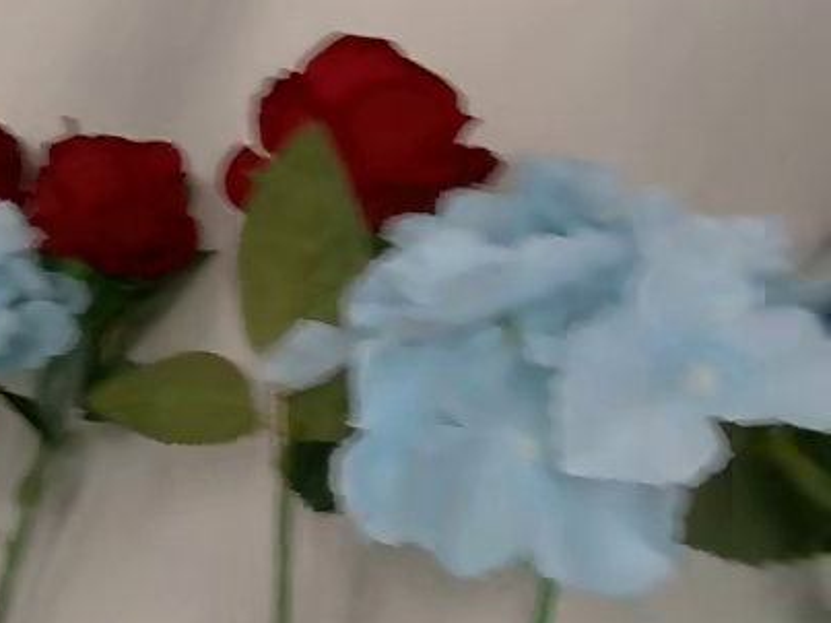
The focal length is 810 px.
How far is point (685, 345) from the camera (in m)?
0.175
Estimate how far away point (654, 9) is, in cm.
28.9
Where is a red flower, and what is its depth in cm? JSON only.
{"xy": [100, 203], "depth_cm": 34.6}
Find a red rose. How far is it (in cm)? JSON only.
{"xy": [399, 135], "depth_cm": 26.3}
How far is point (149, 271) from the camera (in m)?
0.364
